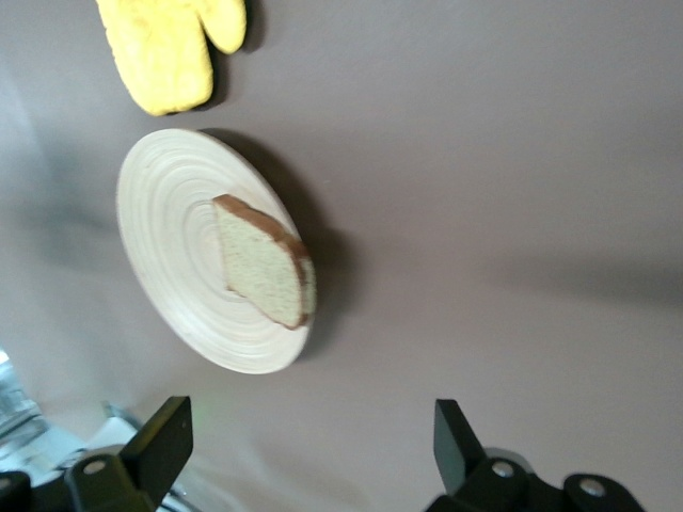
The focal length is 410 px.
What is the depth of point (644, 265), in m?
0.28
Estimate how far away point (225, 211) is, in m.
0.40
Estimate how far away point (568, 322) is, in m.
0.32
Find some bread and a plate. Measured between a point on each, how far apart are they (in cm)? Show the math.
Bread: pixel (267, 261), depth ≈ 39.3 cm
Plate: pixel (176, 170), depth ≈ 43.2 cm
Gap in the image plane ≈ 14.1 cm
Depth gap = 43.2 - 39.3 = 3.9 cm
Straight-line distance = √(gap in the image plane² + depth gap²) = √(14.1² + 3.9²) = 14.6 cm
